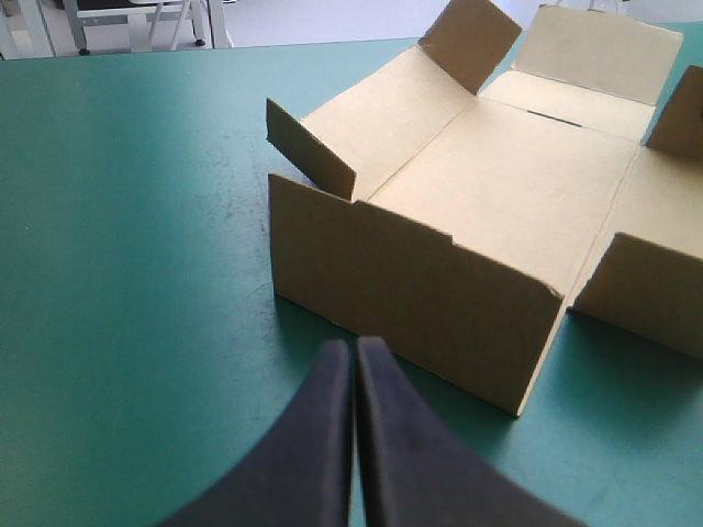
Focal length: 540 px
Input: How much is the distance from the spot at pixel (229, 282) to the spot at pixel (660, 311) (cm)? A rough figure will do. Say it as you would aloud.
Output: twenty-eight centimetres
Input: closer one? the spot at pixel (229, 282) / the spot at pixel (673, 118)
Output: the spot at pixel (229, 282)
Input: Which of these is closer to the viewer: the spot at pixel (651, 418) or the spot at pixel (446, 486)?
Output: the spot at pixel (446, 486)
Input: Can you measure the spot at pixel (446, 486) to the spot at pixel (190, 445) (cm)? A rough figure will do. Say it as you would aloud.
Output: twenty-six centimetres
